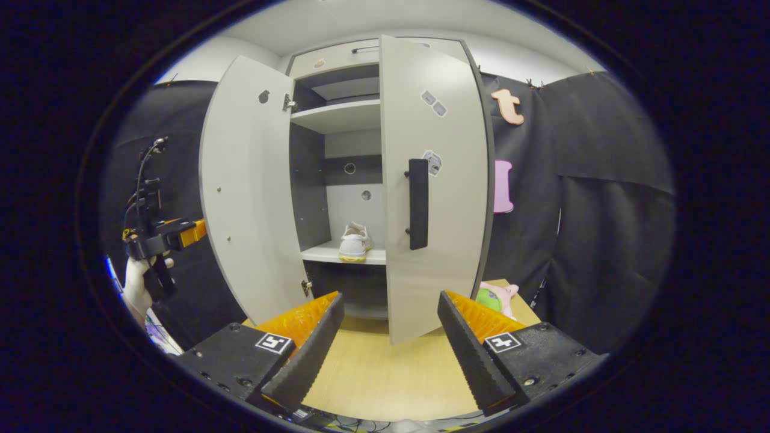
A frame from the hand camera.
<question>In standard pixel coordinates, does the white shoe have a smaller x-coordinate than the plush toy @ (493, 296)?</question>
<answer>Yes.</answer>
<question>If the image were wrongly displayed as its mirror image, which way would one look from the white shoe to find the plush toy, left or right?</question>
<answer>Left.</answer>
<question>Is it correct to say that the white shoe sits nearer to the camera than the black handle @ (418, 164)?</question>
<answer>No.</answer>
<question>Sorting by position in the frame with the highest in the image listed first, which of the white shoe or the black handle comes first?</question>
<answer>The black handle.</answer>
<question>Raising the minimum range of a depth filter until one of the plush toy or the black handle is dropped, which goes first?</question>
<answer>The black handle.</answer>
